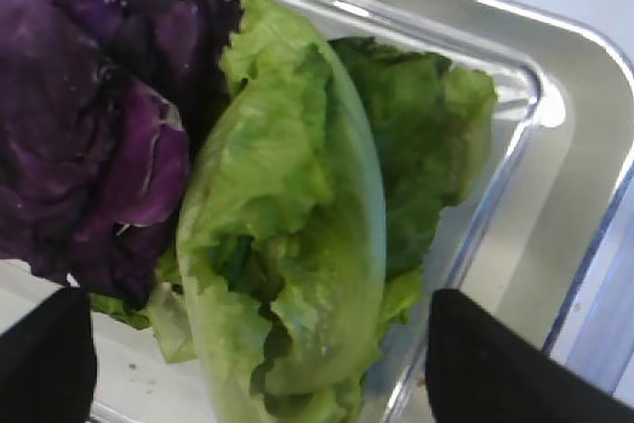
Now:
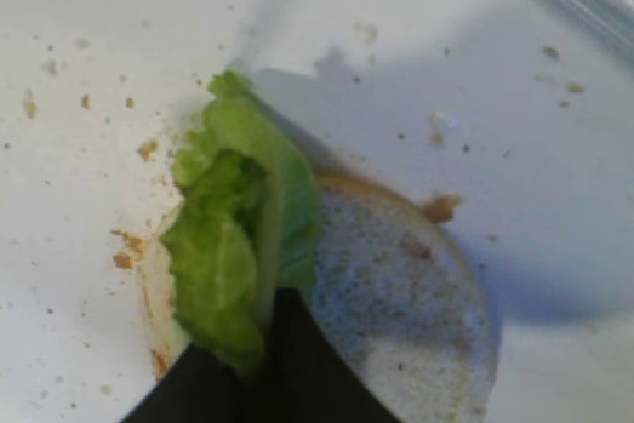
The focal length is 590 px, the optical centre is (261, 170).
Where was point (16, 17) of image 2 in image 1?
out of view
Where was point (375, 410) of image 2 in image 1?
on the gripper
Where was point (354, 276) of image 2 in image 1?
out of view
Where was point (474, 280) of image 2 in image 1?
out of view
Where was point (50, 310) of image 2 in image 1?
out of view
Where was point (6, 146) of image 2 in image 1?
out of view
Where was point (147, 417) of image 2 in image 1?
on the gripper
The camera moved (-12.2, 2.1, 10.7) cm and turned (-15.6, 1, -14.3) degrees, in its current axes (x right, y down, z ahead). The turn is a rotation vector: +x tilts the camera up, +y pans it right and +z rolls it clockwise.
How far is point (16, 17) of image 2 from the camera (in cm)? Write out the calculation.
Match in image 1: out of view, so can't triangulate
Estimated depth ≈ 14.9 cm
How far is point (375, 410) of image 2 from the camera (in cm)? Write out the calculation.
Match in image 1: it moves with the camera, so can't triangulate
Estimated depth ≈ 7.7 cm
